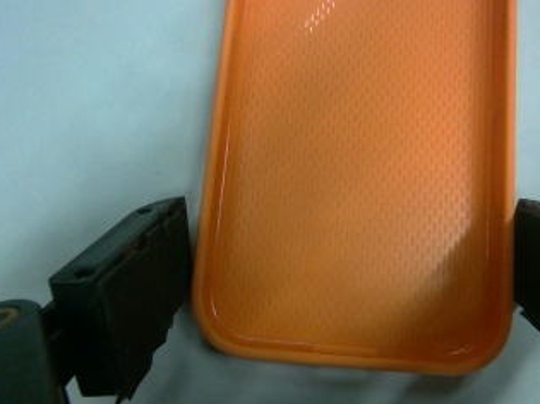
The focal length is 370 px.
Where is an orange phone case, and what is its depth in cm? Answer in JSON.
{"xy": [362, 172], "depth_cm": 9.0}
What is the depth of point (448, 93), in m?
0.092
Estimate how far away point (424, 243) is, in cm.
8.7
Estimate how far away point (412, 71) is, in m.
0.093
